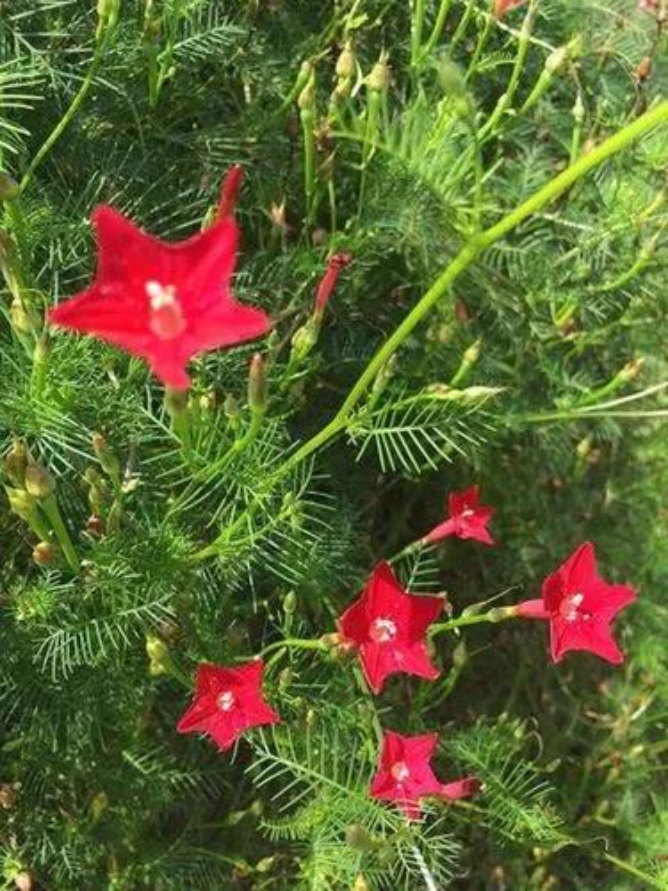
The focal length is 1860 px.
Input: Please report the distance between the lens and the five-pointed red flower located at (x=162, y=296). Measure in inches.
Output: 8.0in
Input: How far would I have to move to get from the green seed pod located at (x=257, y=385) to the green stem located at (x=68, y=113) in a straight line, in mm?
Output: 52mm
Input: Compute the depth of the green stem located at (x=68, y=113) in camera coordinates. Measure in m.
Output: 0.250m
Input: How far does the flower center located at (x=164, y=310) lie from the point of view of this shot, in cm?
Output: 20.1cm
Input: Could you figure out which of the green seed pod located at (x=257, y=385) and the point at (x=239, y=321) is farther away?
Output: the green seed pod located at (x=257, y=385)
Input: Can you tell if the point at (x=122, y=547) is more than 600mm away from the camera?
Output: no
